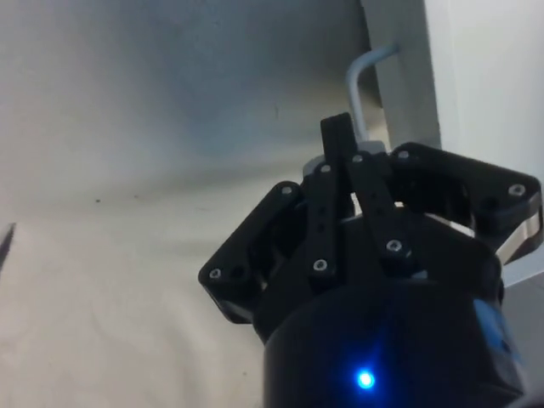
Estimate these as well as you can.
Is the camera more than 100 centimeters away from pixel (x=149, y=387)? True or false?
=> false
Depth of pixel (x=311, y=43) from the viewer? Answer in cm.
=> 51.2
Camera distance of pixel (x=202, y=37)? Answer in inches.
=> 17.9
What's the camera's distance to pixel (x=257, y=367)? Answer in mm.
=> 694
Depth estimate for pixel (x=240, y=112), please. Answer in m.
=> 0.506
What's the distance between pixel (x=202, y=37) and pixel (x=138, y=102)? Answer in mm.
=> 80
